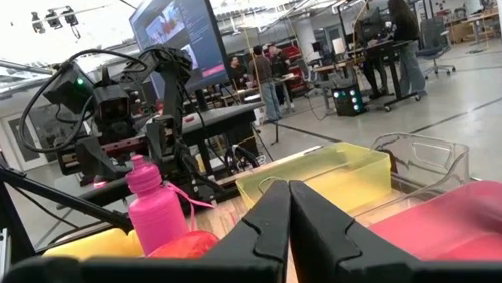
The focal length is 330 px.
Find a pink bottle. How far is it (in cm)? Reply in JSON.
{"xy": [157, 216], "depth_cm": 42.7}
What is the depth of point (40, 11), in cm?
444.8
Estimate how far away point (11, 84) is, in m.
4.524
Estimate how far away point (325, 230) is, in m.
0.069
